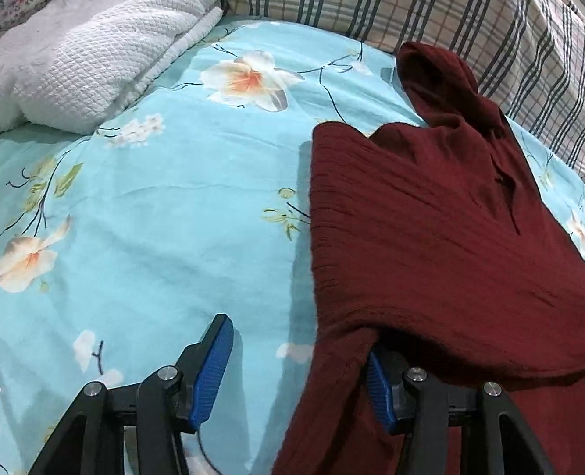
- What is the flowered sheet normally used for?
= It is normally used to cover a mattress so that someone can sleep on it.
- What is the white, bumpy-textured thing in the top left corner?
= A folded blanket or towel
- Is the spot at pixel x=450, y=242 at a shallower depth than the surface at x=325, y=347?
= no
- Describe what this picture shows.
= A black two-fingered gripper reaches toward a dark red piece of cloth lying on a light blue flowered sheet, with a white textured cloth and a striped fabric behind it.
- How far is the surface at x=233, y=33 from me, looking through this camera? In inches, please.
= 11.2
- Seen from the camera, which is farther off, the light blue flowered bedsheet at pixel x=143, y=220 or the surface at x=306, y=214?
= surface at x=306, y=214
